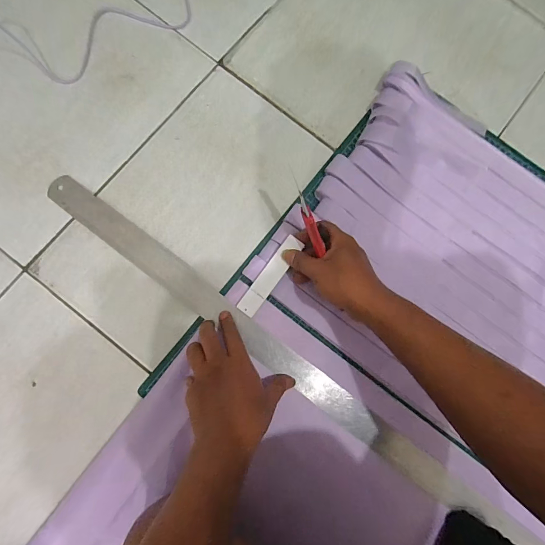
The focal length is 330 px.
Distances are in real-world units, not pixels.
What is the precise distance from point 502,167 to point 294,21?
1.220ft

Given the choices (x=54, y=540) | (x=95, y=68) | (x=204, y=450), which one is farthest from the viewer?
(x=95, y=68)

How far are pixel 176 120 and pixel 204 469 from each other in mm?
438

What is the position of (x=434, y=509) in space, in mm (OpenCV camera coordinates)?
(200, 293, 403)

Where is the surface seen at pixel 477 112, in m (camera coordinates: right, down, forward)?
(0.310, -0.241, 0.493)

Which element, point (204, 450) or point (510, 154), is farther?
point (510, 154)

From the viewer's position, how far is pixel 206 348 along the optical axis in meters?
0.363

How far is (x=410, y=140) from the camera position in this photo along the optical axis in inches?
17.52

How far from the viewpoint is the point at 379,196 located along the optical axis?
17.74 inches

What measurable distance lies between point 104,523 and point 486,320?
0.533 meters

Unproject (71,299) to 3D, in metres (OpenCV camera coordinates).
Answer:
(-0.260, 0.035, 0.422)

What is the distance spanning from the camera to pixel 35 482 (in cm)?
38.9

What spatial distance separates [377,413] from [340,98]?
444 millimetres

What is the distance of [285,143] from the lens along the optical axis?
46.9 cm

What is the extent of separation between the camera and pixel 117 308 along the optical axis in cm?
42.4

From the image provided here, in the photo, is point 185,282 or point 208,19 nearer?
point 185,282

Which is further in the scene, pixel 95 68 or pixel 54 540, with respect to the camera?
pixel 95 68

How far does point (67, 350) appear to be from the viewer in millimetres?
411

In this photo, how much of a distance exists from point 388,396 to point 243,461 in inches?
8.24

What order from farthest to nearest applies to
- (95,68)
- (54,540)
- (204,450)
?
(95,68)
(54,540)
(204,450)

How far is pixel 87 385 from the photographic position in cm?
40.6

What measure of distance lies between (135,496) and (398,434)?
32.3cm

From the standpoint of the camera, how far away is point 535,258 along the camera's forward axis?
45.0 cm
